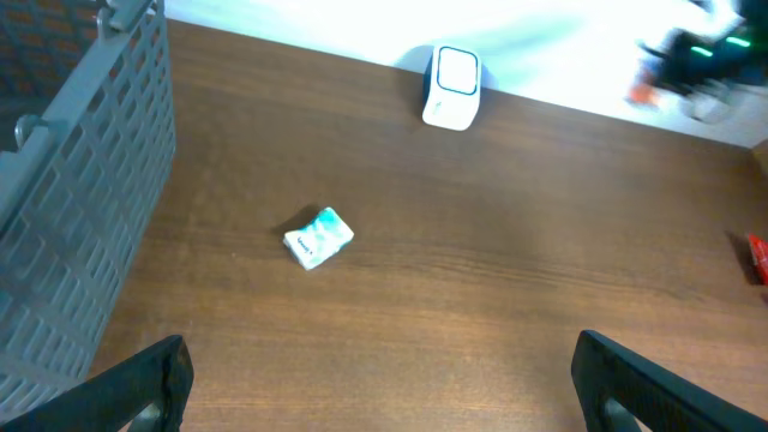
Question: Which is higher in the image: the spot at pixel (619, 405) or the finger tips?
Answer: the finger tips

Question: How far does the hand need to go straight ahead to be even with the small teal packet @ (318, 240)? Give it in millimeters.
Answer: 352

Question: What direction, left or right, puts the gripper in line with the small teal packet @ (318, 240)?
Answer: left

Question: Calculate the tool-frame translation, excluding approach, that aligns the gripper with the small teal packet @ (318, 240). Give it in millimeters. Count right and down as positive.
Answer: -83, 168

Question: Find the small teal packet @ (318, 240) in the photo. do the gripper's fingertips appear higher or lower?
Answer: lower

